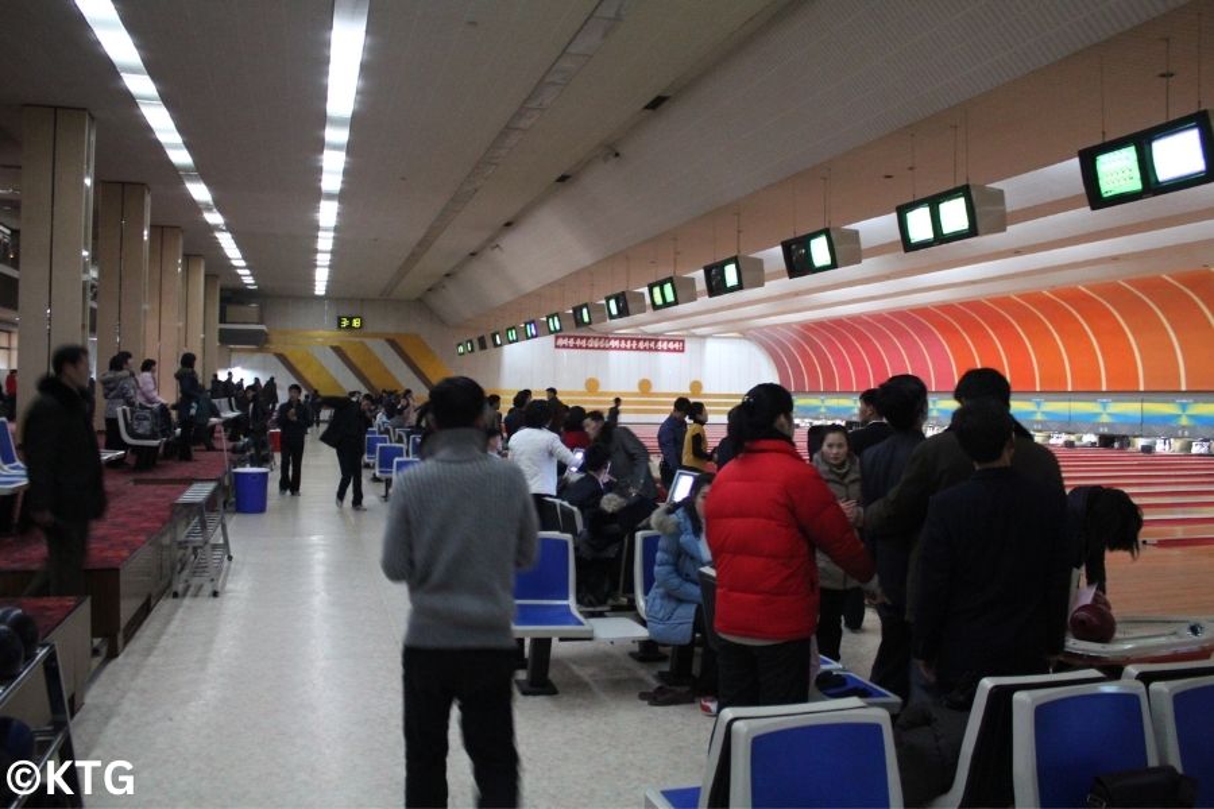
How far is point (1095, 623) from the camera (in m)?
4.004
